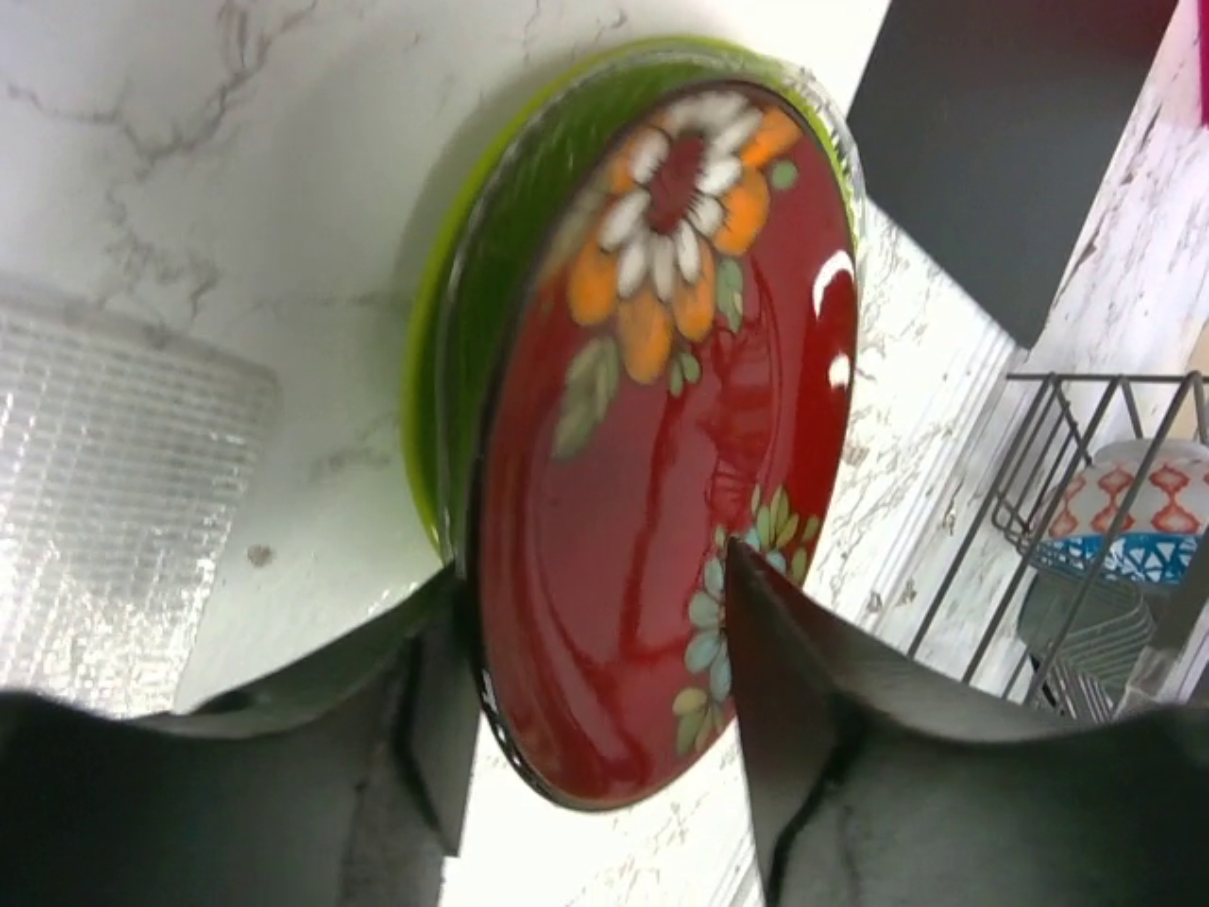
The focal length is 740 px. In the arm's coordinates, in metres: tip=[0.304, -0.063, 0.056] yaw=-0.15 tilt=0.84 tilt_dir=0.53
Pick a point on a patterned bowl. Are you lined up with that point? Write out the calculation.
Patterned bowl: at (631, 358)
Spot straight below the gripper: (601, 546)
Gap right in the picture ≈ 0.011 m
Gap up in the picture ≈ 0.036 m
Picture right, in the arm's axes = (cos(yaw), sin(yaw)) = (cos(-0.15), sin(-0.15)) = (0.989, -0.149)
Picture up, in the arm's axes = (-sin(yaw), cos(yaw)) = (0.149, 0.989)
Move = gap right × picture right + gap up × picture up = 0.011 × (0.989, -0.149) + 0.036 × (0.149, 0.989) = (0.016, 0.034) m
New position = tip + move = (0.304, -0.063) + (0.016, 0.034) = (0.320, -0.029) m
Distance to move = √(0.016² + 0.034²) = 0.038 m
Lined up (within 0.02 m)? 0.038 ≥ 0.02, so no
